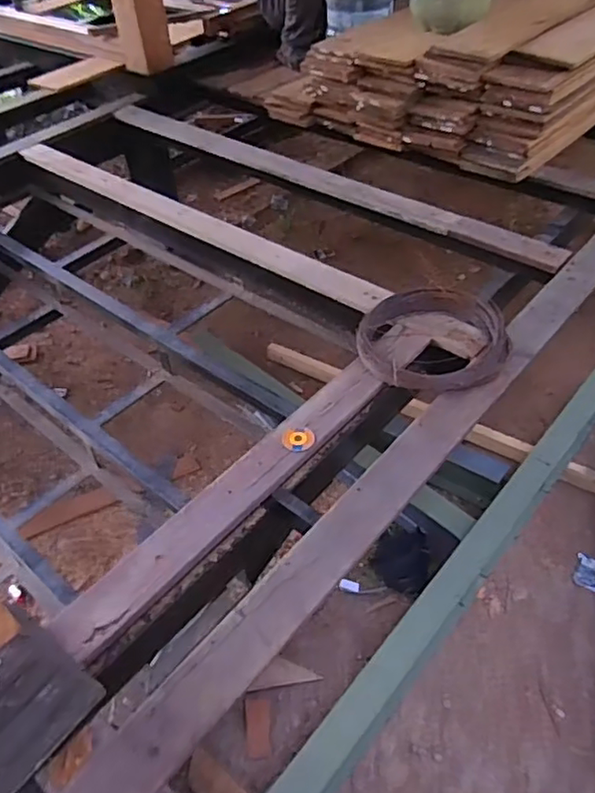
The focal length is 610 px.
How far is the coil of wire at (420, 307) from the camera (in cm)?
128.4
